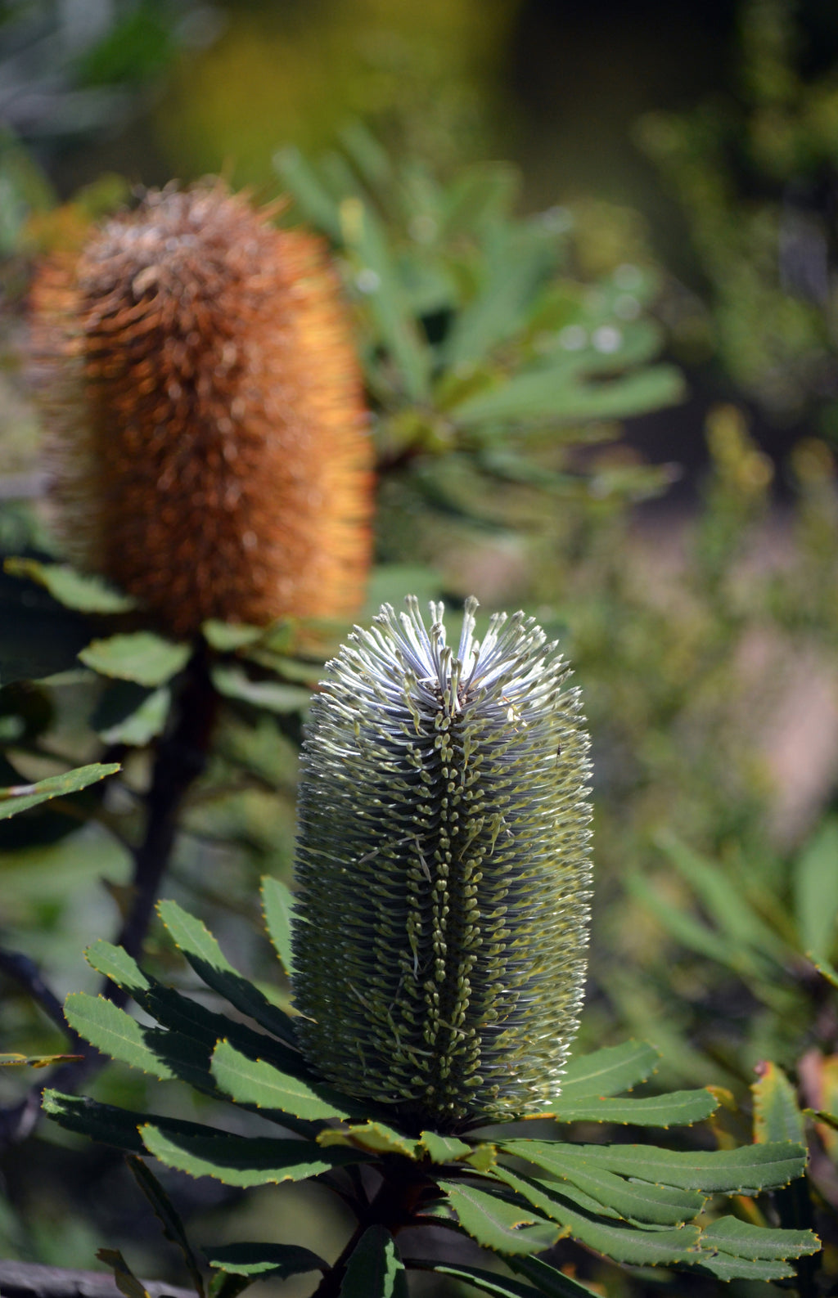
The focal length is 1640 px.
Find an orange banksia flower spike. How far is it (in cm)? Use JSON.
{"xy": [207, 411], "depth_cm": 49.6}
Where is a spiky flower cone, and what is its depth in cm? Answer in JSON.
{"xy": [442, 867], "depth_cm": 38.1}
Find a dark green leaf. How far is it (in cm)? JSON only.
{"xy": [245, 1156], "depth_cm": 35.7}
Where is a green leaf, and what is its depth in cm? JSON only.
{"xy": [674, 1163], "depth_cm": 37.8}
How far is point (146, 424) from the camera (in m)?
0.496
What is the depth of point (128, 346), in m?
0.493
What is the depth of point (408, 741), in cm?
38.7
